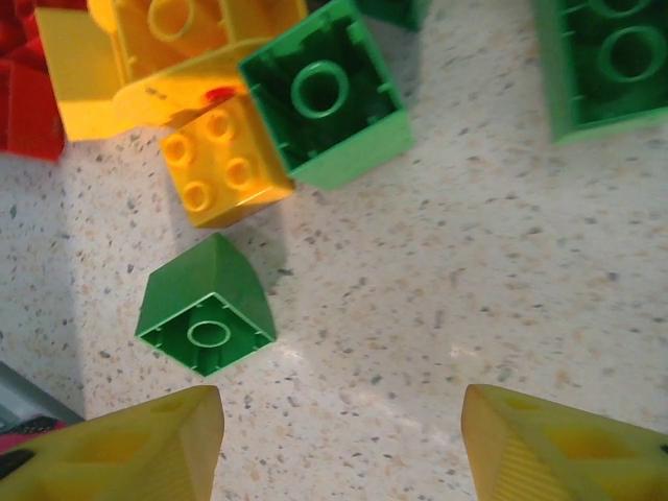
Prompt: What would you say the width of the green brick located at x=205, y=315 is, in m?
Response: About 0.040 metres

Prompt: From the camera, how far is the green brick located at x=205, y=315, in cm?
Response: About 12.8 centimetres

